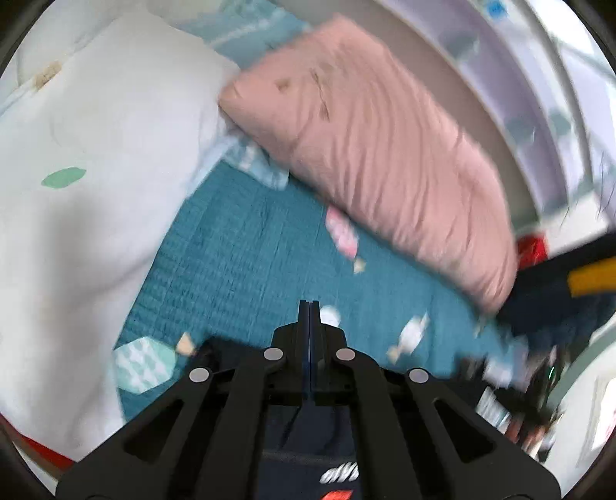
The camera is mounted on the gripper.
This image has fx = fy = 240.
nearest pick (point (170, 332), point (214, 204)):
Point (170, 332).
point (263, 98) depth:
30.2cm.
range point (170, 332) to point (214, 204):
19.4cm.
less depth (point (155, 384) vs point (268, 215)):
Point (155, 384).
